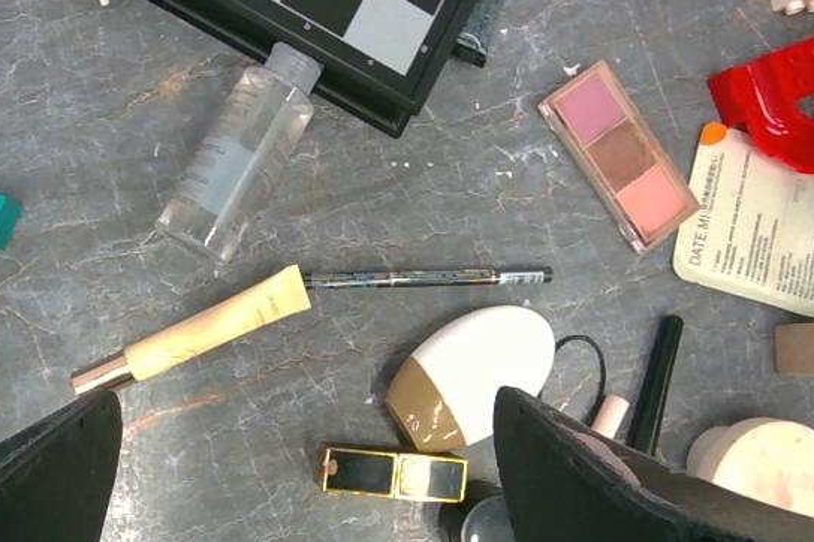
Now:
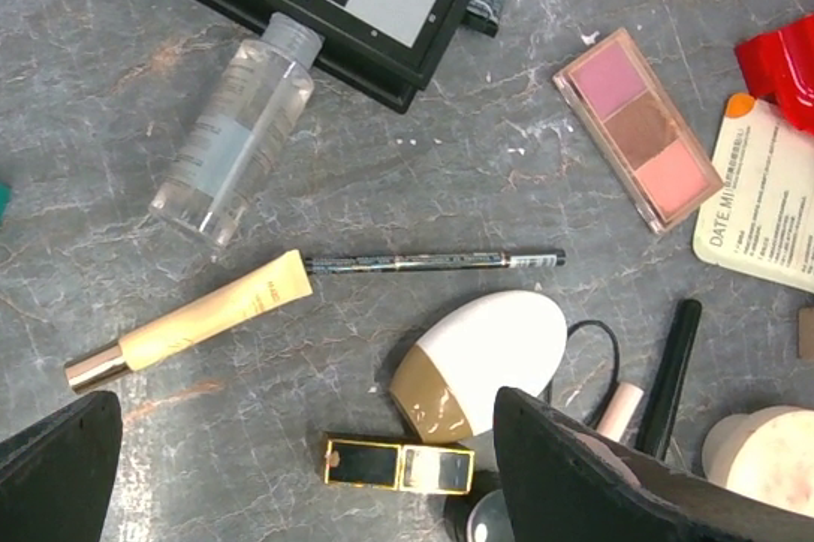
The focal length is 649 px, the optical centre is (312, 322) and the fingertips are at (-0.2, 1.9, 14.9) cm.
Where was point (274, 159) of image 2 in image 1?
[275, 179]
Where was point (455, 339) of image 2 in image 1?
[448, 351]
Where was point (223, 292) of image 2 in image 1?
[225, 305]
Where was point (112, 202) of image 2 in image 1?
[119, 219]
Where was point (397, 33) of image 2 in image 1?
[392, 62]
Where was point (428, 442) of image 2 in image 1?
[423, 451]
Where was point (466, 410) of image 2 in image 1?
[459, 420]
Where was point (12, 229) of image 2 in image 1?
[22, 244]
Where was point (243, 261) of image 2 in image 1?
[244, 276]
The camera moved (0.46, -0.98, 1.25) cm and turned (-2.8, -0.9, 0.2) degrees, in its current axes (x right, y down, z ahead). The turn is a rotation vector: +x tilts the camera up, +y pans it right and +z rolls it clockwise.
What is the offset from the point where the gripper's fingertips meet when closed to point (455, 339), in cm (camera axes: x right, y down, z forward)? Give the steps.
In image 1: (448, 351)
Lens distortion: small
With the camera's turn undone = (448, 351) rotated by (2.8, 0.9, -0.2) degrees = (459, 319)
Shift in y = 319 − 339 = -20 px
Pixels from centre = 319 − 322 = -3 px
Depth = (focal length × move down − pixels from centre × move ahead) ÷ shift = (649 × (-0.98) − (-3) × 1.25) ÷ (-20) = (-636.02 − (-3.75)) ÷ (-20) = -632.27 ÷ (-20) = 31.6 cm
Right of the camera = (x − centre x) × depth ÷ focal length = (455 − 312) × 31.6 ÷ 649 = 7.0 cm
Down from the camera = (y − centre y) × depth ÷ focal length = (339 − 322) × 31.6 ÷ 649 = 0.8 cm
From the fingertips = (right, down, depth) − fingertips = (7.0, 0.8, 31.6) − (-0.2, 1.9, 14.9) = (7.2, -1.1, 16.7) cm
Between the fingers? no
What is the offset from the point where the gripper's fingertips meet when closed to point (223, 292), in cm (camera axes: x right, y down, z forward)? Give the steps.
In image 1: (225, 305)
Lens distortion: small
With the camera's turn undone = (225, 305) rotated by (2.8, 0.9, -0.2) degrees = (235, 274)
Shift in y = 274 − 292 = -18 px
Pixels from centre = 274 − 322 = -48 px
Depth = (focal length × move down − pixels from centre × move ahead) ÷ shift = (649 × (-0.98) − (-48) × 1.25) ÷ (-18) = (-636.02 − (-60)) ÷ (-18) = -576.02 ÷ (-18) = 32.0 cm
Right of the camera = (x − centre x) × depth ÷ focal length = (223 − 312) × 32.0 ÷ 649 = -4.4 cm
Down from the camera = (y − centre y) × depth ÷ focal length = (292 − 322) × 32.0 ÷ 649 = -1.5 cm
From the fingertips = (right, down, depth) − fingertips = (-4.4, -1.5, 32.0) − (-0.2, 1.9, 14.9) = (-4.2, -3.4, 17.1) cm
Between the fingers? no
